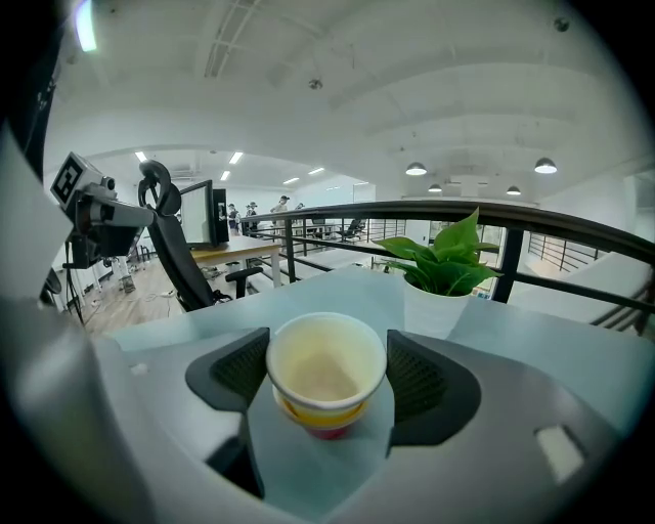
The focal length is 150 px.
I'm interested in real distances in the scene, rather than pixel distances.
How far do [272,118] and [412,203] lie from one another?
3.328m

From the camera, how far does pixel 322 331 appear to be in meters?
0.102

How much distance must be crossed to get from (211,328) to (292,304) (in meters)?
0.184

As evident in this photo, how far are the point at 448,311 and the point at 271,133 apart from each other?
3.595m

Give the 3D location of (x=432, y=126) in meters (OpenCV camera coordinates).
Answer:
(2.715, -3.368, 2.844)

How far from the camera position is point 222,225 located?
1193 millimetres

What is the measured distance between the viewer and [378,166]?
4.752m

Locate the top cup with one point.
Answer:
(325, 367)

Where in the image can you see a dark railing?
[531,221]

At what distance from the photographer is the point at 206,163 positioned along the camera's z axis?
15.232 feet

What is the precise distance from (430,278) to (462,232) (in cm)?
8.0

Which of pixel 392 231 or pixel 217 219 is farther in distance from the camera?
pixel 392 231

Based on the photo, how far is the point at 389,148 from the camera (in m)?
4.375

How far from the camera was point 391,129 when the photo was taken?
3.387 metres

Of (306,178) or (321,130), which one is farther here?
(306,178)

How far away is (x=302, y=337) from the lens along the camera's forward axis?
98mm

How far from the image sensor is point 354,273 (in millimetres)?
557

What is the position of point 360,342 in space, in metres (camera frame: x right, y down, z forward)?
(0.022, 0.057, 0.095)

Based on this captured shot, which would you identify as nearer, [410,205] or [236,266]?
[410,205]
